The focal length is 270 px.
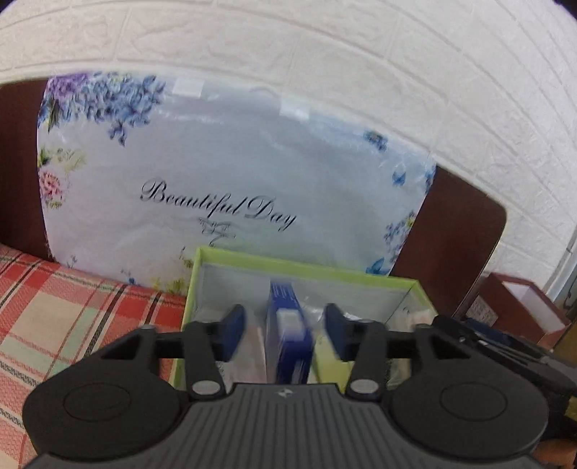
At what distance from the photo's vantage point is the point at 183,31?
196 millimetres

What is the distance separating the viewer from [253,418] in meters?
0.049

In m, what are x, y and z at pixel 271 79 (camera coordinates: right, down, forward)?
(-0.014, -0.169, 0.238)

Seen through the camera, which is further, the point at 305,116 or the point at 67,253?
the point at 67,253

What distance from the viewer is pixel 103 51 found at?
186mm

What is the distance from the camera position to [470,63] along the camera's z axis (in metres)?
0.230

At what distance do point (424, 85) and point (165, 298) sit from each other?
1.365ft

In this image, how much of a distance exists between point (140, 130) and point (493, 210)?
0.489 metres

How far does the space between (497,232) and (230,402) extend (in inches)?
19.03

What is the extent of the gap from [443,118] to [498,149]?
5.20 inches

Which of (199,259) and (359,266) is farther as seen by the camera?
(359,266)

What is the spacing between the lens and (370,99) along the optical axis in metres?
0.258

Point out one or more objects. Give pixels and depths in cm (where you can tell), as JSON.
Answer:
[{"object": "dark blue carton", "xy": [288, 346]}, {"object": "lime green open box", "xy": [288, 265], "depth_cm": 28.6}]

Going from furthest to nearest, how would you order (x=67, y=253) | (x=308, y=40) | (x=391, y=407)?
1. (x=67, y=253)
2. (x=308, y=40)
3. (x=391, y=407)

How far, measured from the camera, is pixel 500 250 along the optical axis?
40.8 centimetres

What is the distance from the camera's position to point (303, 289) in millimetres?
303

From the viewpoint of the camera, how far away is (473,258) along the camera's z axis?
14.47 inches

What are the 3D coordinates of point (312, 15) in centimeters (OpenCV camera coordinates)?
(2.9, -23.8, 20.3)
